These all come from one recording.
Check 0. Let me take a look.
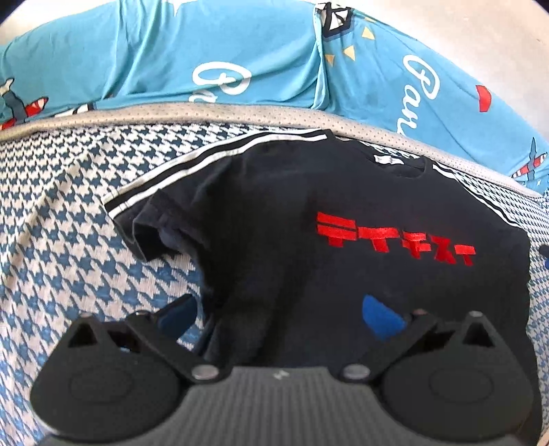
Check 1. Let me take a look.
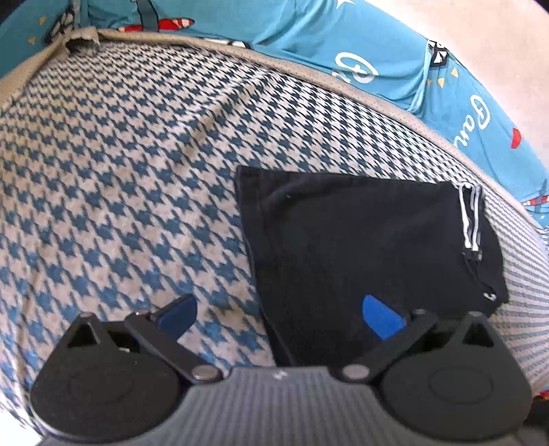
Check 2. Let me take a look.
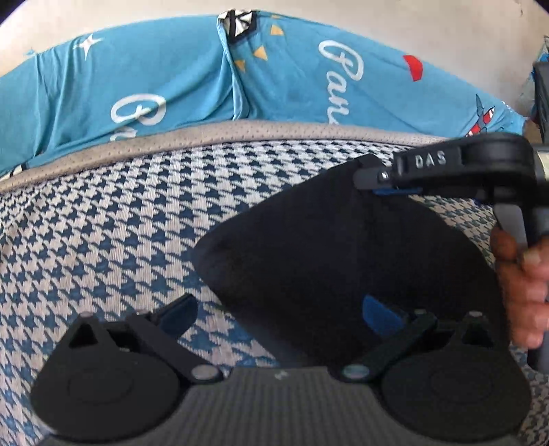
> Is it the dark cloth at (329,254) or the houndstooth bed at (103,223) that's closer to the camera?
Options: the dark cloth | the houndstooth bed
the dark cloth
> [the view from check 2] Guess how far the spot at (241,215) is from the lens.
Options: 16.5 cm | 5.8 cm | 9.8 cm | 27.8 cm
16.5 cm
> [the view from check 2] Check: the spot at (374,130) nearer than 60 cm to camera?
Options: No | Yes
Yes
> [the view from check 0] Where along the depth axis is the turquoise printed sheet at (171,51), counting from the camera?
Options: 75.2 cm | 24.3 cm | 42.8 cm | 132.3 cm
24.3 cm
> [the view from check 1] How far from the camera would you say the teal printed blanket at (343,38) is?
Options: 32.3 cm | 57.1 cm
32.3 cm
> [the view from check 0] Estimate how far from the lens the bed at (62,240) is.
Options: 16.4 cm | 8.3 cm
16.4 cm
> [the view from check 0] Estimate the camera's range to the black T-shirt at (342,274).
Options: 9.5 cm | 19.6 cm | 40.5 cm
19.6 cm
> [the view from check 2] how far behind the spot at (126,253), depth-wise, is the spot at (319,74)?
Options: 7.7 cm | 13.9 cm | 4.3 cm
13.9 cm
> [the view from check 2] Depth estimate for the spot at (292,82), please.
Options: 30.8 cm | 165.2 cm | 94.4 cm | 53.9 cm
30.8 cm
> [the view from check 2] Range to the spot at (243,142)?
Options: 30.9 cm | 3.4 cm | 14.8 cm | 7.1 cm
30.9 cm
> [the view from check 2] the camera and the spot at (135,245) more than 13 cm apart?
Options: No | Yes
Yes
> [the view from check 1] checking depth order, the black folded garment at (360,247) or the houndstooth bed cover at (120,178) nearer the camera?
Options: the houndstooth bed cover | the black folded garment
the houndstooth bed cover
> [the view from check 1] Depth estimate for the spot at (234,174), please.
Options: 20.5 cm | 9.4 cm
20.5 cm
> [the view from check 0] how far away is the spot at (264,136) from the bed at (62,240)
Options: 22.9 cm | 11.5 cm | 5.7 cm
22.9 cm
